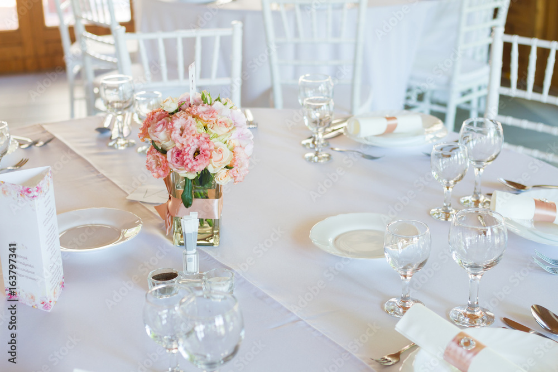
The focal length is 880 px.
[request] Can I get the width of the glass vase at column 203, row 223?
[reply] 0.3 feet
[request] So how far away from us is the glass vase at column 203, row 223 in this picture?
[reply] 5.2 feet
[request] Going by actual dimensions, which is the bigger object here, the flower bouquet at column 197, row 158 or the wine glass at column 476, row 257?
[reply] the flower bouquet
[request] will need to grip the flower bouquet at column 197, row 158, how wide is it
[reply] 0.6 feet
[request] I need the length of the white dinner plate at column 407, row 138.
[reply] 0.8 feet
[request] The folded white napkin at column 384, row 125 length?
[reply] 0.6 feet
[request] Could you tell me whether the wine glass at column 476, row 257 would fit into a gap 0.5 feet wide?
[reply] yes
